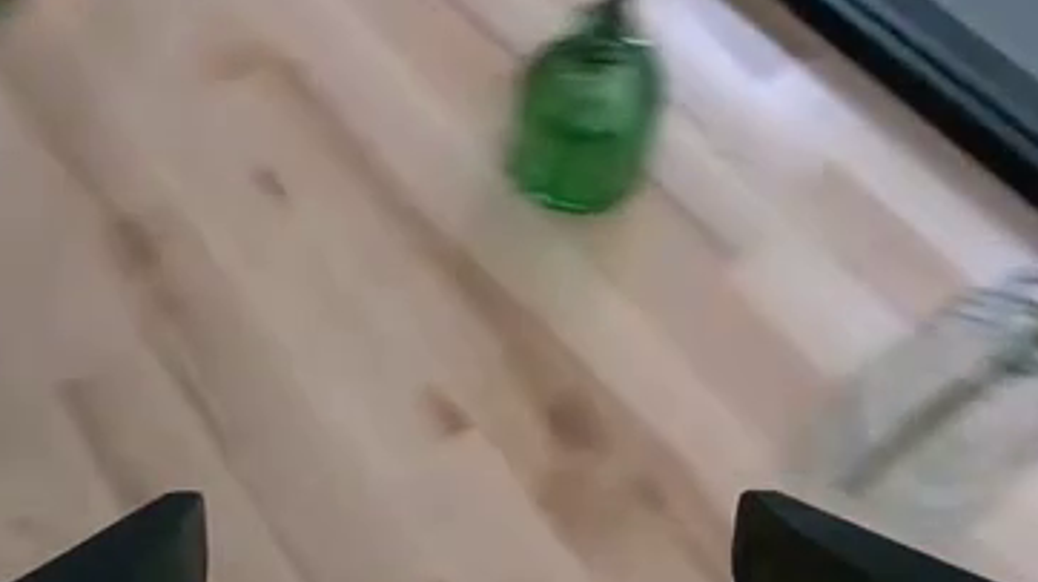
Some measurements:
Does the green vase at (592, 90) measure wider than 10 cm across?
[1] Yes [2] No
2
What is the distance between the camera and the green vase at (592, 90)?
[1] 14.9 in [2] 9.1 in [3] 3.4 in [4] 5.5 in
1
